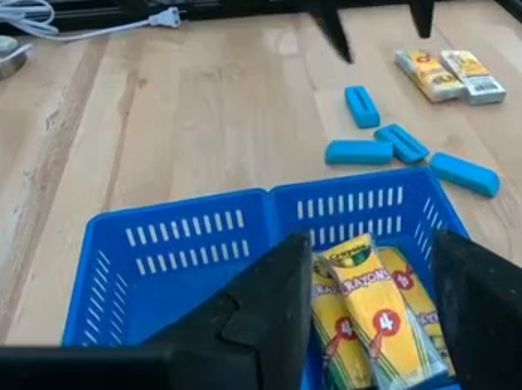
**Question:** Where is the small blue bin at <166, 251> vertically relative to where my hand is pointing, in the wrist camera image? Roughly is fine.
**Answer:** 11 centimeters down.

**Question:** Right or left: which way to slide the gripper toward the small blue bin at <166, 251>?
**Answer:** Left.

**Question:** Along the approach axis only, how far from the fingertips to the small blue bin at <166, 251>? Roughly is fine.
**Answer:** 19 centimeters.

